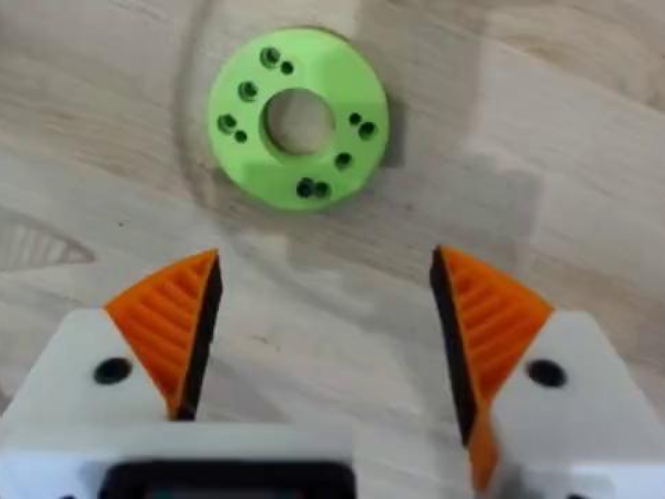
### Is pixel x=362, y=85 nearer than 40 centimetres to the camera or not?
Yes

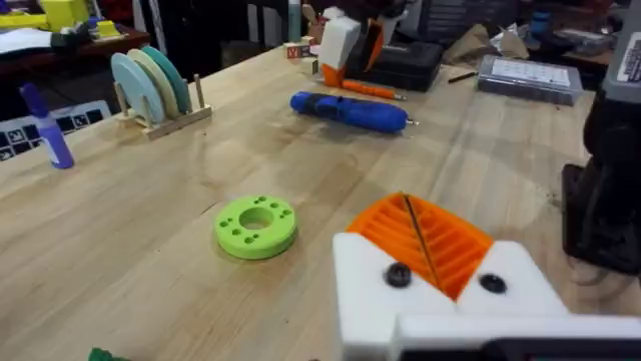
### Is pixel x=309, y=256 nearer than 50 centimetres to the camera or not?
Yes

